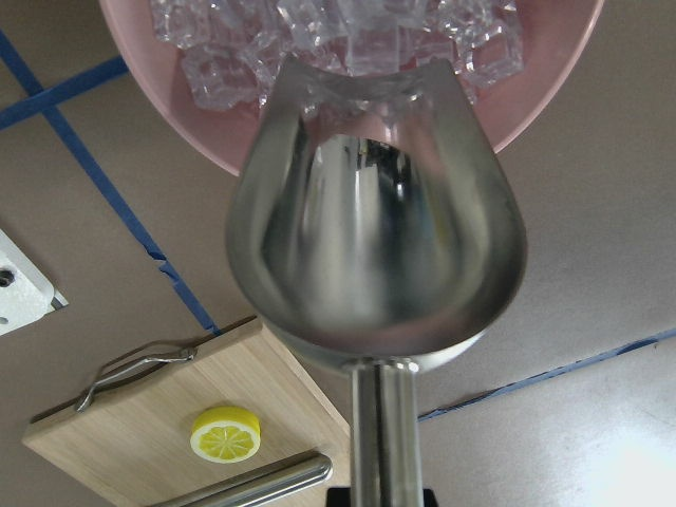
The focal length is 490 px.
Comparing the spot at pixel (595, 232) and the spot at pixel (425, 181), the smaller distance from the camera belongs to the spot at pixel (425, 181).
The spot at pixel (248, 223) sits 12.5 cm from the camera.
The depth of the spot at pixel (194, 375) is 39.9 cm.
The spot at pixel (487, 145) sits 13.4 cm from the camera.
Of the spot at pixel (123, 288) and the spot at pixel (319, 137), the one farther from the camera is the spot at pixel (123, 288).
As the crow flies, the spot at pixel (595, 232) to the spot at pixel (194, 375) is 34.1 cm.
